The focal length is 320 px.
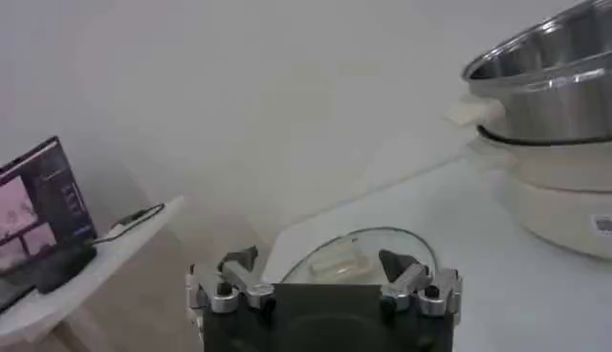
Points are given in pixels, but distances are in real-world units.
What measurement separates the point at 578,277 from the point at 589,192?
0.10 m

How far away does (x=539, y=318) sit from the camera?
1.056 ft

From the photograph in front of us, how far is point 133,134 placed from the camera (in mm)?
786

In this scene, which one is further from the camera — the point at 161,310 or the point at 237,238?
the point at 161,310

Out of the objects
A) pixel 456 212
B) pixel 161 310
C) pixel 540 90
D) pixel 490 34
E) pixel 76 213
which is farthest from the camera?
pixel 161 310

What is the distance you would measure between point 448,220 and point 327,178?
308 mm

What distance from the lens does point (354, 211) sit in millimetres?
725

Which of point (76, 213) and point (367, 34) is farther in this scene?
point (76, 213)

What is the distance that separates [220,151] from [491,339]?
0.64 m

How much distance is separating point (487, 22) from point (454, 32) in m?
0.06

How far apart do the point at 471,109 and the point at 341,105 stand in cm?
37.1

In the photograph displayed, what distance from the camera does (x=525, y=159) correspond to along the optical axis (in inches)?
13.04

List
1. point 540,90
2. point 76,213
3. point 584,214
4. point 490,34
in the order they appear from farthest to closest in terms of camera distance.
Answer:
point 76,213
point 490,34
point 584,214
point 540,90

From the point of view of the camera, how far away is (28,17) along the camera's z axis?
2.325ft

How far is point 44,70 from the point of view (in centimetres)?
75.4

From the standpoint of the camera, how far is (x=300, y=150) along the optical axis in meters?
0.74

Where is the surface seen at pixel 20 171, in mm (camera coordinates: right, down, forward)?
(-704, -11, 779)

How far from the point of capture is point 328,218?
76.0 centimetres

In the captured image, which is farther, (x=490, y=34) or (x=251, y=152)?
(x=251, y=152)

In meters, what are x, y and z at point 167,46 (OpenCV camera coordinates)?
(-0.298, -0.284, 0.686)

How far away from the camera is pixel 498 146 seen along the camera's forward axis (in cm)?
35.4

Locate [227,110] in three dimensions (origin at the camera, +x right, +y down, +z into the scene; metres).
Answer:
(-0.177, -0.152, 0.728)

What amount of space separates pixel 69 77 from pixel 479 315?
3.105 feet
